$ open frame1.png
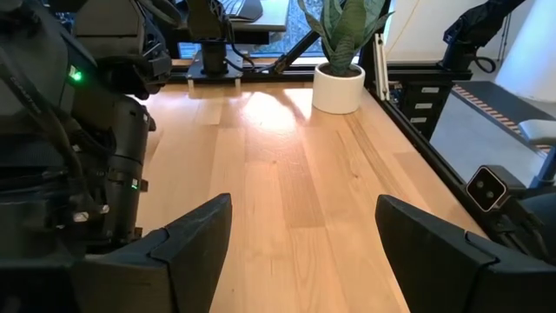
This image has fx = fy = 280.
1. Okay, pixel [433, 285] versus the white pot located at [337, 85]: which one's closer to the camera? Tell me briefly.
Pixel [433, 285] is closer.
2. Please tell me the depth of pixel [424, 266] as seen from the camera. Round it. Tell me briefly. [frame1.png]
8 centimeters from the camera.
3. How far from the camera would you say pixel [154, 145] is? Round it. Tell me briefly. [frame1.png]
Somewhere near 46 centimeters.
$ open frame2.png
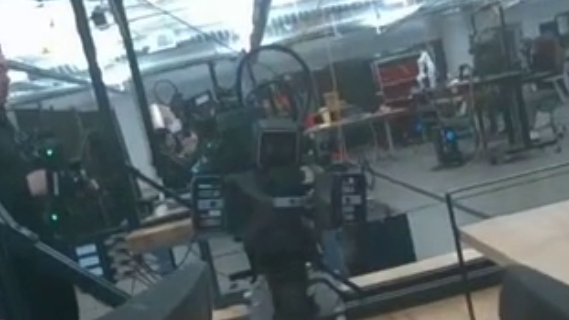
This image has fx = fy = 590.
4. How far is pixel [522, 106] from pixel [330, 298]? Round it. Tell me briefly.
About 456 centimeters, straight-line.
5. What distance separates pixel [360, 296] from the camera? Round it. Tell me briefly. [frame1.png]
It's about 27 centimeters away.
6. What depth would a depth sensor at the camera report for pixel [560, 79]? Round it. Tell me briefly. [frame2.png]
The camera is 480 centimeters from pixel [560, 79].
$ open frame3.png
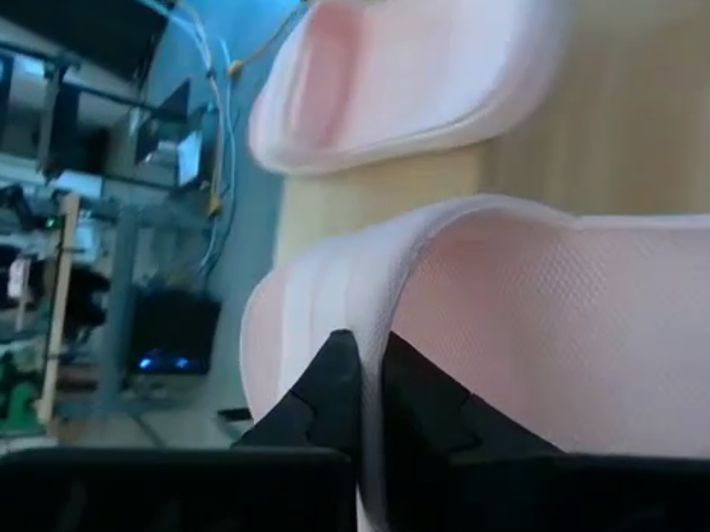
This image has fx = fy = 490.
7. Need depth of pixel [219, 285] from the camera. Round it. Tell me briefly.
I'd estimate 302 centimeters.
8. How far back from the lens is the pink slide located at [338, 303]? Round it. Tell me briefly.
The pink slide located at [338, 303] sits about 11 centimeters away.
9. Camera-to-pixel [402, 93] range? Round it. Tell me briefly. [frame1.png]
Around 71 centimeters.
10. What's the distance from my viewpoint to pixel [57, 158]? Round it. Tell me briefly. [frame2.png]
Close to 221 centimeters.
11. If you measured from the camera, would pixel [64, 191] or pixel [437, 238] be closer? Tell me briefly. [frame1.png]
Pixel [437, 238] is the nearer one.
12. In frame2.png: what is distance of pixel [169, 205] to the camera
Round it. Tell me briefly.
I'd estimate 214 centimeters.
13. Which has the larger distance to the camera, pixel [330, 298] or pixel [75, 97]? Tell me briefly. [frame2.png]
Pixel [75, 97] is more distant.
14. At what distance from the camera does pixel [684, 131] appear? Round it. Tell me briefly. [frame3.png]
Approximately 32 centimeters.
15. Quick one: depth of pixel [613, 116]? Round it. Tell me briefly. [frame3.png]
Its depth is about 35 centimeters.
